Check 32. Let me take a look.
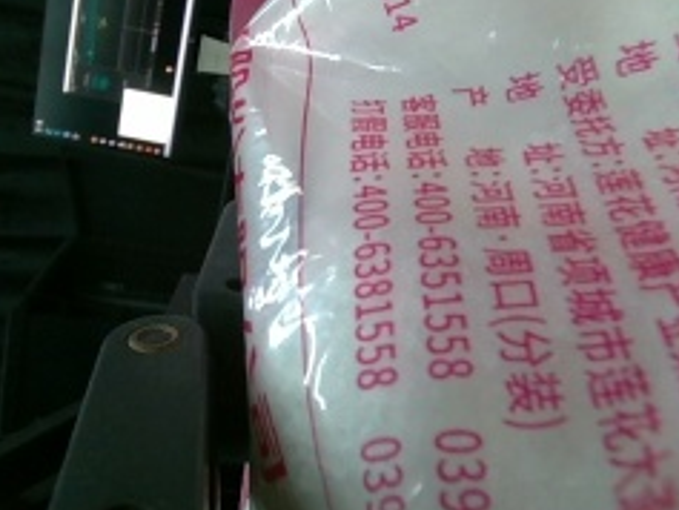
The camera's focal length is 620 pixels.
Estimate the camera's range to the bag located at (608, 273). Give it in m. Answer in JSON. {"result_m": 0.077}
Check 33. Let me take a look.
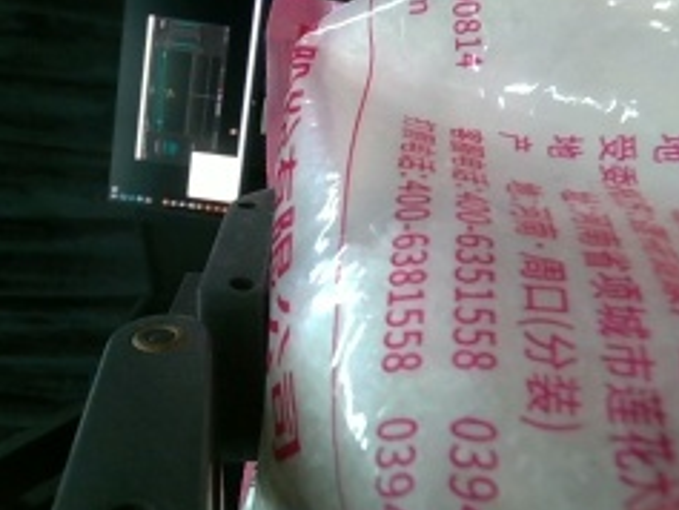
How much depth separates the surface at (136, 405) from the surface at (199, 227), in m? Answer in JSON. {"result_m": 1.571}
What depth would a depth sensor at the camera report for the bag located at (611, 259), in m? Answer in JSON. {"result_m": 0.087}
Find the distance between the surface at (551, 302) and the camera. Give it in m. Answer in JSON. {"result_m": 0.077}
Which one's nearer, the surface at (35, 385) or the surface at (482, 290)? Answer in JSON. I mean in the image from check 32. {"result": "surface at (482, 290)"}
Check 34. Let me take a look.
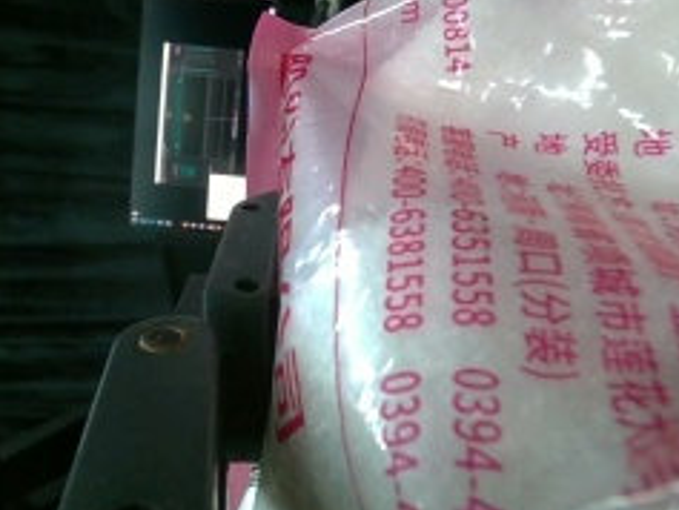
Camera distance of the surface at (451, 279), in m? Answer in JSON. {"result_m": 0.078}
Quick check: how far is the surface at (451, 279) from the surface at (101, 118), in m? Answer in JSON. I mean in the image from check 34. {"result_m": 1.855}
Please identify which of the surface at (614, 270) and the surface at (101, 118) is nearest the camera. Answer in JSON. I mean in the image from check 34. {"result": "surface at (614, 270)"}
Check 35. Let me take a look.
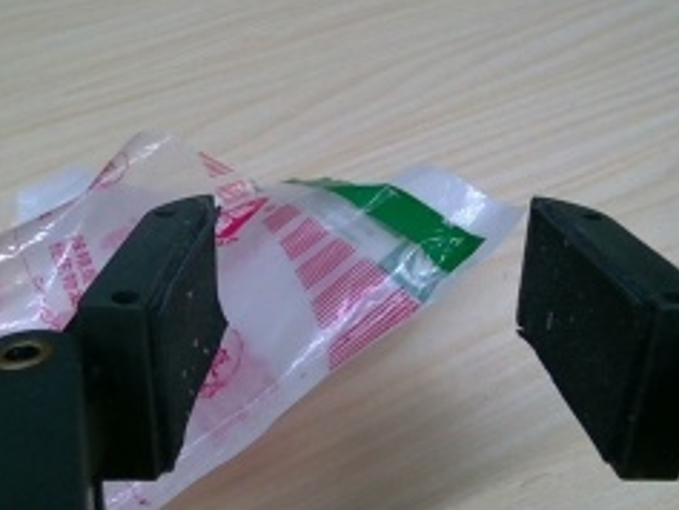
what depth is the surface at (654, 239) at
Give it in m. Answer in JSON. {"result_m": 0.219}
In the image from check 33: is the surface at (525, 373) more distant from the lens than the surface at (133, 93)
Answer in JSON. {"result": false}
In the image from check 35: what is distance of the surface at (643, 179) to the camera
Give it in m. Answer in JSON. {"result_m": 0.238}
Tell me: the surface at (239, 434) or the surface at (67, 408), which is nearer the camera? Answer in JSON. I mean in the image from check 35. {"result": "surface at (67, 408)"}
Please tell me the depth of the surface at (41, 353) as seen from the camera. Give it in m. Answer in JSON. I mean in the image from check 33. {"result_m": 1.888}
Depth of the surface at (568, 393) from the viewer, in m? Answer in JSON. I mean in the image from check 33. {"result_m": 0.069}
